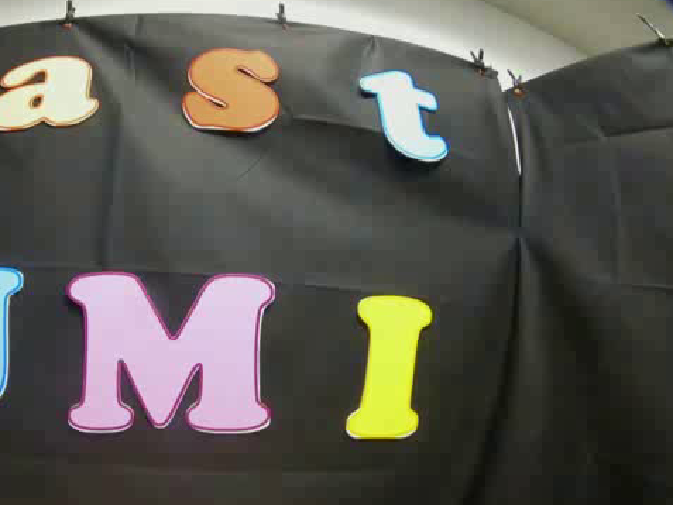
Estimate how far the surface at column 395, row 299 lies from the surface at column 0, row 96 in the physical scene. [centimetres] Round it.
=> roughly 91 centimetres
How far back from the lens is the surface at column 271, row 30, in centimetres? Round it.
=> That's 96 centimetres.
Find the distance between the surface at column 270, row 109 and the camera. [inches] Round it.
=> Maybe 35 inches.
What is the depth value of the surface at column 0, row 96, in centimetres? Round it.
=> It's about 73 centimetres away.
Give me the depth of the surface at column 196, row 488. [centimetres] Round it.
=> About 65 centimetres.
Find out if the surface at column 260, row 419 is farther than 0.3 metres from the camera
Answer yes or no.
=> yes
